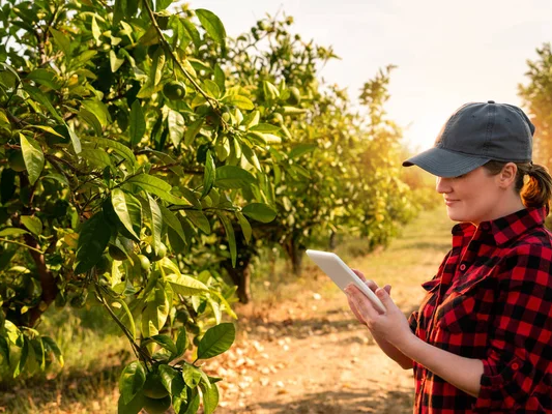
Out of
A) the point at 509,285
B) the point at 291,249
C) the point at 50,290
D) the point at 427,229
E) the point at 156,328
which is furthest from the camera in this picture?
the point at 427,229

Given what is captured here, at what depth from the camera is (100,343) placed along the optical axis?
620 centimetres

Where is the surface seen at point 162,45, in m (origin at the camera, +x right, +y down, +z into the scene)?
(-0.38, -0.54, 2.05)

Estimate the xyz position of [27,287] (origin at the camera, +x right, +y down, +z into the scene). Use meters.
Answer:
(-1.17, 0.38, 2.90)

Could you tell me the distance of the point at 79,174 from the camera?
1.83 metres

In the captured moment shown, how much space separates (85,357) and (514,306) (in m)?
4.93

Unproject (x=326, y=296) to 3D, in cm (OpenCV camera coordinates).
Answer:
(78, 137, 934)

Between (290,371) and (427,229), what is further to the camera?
(427,229)

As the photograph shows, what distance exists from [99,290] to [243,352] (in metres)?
4.43

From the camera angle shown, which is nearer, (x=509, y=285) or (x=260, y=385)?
(x=509, y=285)

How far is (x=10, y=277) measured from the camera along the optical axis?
129 inches

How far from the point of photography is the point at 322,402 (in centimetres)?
505

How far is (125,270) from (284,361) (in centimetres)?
436

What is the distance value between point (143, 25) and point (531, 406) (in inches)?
70.8

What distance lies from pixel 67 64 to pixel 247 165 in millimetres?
852

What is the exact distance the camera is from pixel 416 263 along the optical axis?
43.8 feet

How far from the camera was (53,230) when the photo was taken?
2.90 m

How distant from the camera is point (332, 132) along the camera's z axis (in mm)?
6859

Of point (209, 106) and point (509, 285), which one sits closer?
point (509, 285)

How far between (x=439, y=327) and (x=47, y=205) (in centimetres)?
206

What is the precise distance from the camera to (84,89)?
7.41ft

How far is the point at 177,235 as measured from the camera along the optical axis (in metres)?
1.85

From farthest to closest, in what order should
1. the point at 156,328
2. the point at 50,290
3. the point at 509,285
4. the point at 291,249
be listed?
the point at 291,249 → the point at 50,290 → the point at 156,328 → the point at 509,285
